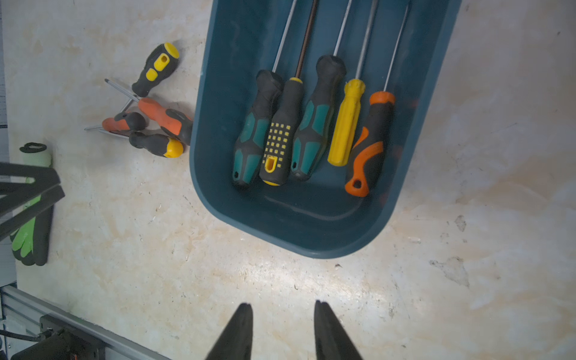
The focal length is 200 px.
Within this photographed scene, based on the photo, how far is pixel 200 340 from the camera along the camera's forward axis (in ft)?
0.887

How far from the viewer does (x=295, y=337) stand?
0.721 feet

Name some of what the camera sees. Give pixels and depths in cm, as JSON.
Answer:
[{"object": "box", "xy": [202, 140], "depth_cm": 17.9}]

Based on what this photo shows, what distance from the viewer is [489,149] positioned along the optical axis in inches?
6.03

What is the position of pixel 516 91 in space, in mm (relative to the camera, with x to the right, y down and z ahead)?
(168, -67, 146)

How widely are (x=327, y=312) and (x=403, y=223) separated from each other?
12.9 cm

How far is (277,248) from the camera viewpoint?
0.729ft

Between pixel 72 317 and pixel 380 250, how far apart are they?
1.821 ft

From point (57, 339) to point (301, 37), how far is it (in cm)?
57.8

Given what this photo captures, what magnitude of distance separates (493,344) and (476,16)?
23.6cm

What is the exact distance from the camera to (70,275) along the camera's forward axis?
383 mm

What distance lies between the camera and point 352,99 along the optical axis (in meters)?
0.171

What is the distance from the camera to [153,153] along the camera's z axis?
261 millimetres

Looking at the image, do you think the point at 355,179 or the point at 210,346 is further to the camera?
the point at 210,346

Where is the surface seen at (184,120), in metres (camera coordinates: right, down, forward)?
(-0.115, -0.075, 0.232)

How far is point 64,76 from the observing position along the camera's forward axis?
13.84 inches

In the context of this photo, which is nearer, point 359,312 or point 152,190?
point 359,312

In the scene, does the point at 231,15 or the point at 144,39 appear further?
the point at 144,39
